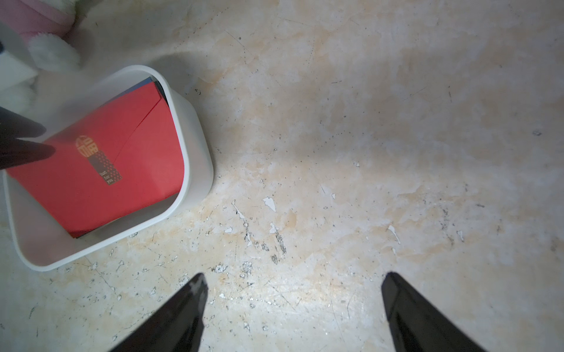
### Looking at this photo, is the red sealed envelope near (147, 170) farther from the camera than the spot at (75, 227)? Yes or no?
No

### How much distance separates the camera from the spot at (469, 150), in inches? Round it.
The spot at (469, 150) appears at a camera distance of 8in.

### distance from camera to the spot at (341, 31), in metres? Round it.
The depth of the spot at (341, 31) is 0.24m.

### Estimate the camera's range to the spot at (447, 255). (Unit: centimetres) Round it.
The camera sees the spot at (447, 255) at a depth of 21cm.

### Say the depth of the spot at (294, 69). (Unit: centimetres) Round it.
Measured from the camera, the spot at (294, 69) is 25cm away.

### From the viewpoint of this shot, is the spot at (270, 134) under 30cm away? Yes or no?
Yes

